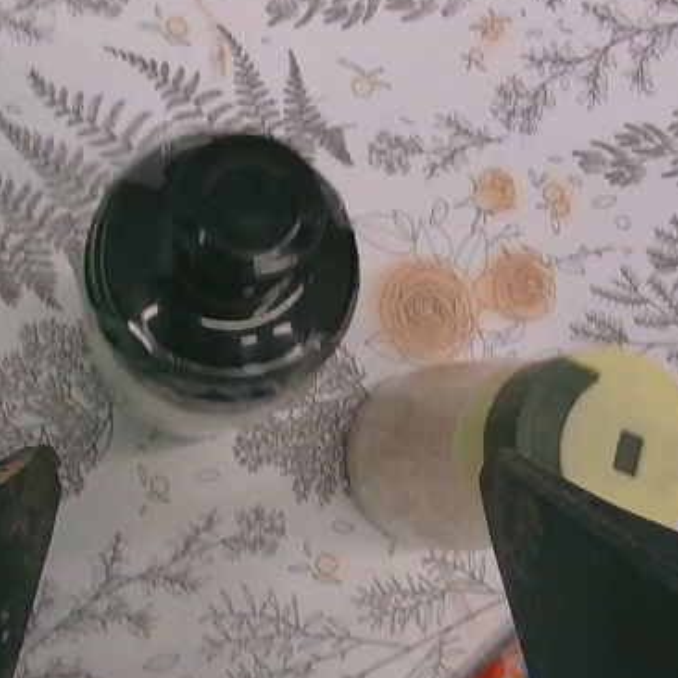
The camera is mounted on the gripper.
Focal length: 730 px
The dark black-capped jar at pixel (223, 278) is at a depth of 12.7 cm.
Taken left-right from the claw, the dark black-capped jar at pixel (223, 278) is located 0.8 cm left.
